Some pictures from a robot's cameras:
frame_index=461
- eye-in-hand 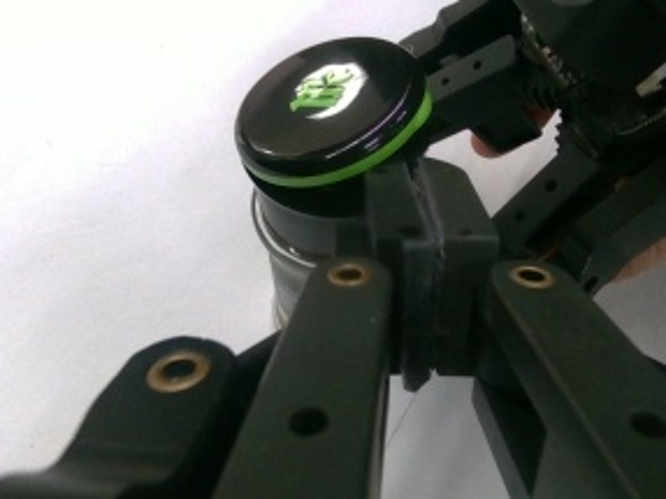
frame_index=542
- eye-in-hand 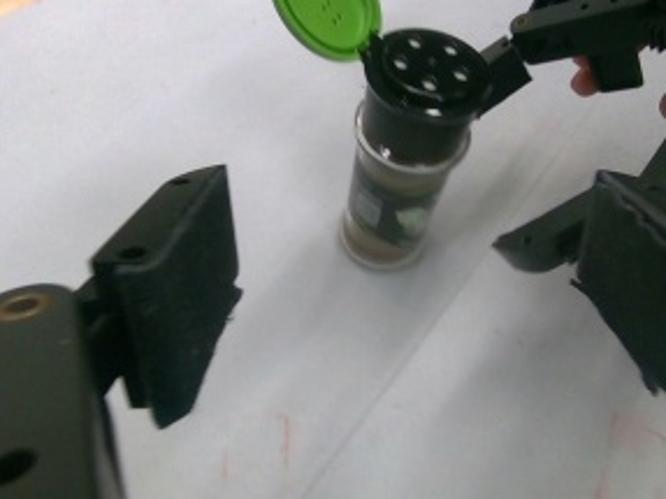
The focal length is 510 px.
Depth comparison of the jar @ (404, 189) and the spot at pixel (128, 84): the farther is the spot at pixel (128, 84).
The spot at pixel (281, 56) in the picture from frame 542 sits 30.4 centimeters from the camera.
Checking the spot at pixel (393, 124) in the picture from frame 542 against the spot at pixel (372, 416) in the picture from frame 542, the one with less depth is the spot at pixel (393, 124) in the picture from frame 542.
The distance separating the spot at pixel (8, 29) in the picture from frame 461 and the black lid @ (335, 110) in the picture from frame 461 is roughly 24.9 centimeters.
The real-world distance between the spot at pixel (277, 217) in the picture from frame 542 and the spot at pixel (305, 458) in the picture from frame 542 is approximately 11.1 centimeters.
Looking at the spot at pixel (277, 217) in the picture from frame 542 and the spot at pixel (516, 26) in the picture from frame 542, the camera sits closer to the spot at pixel (516, 26) in the picture from frame 542.
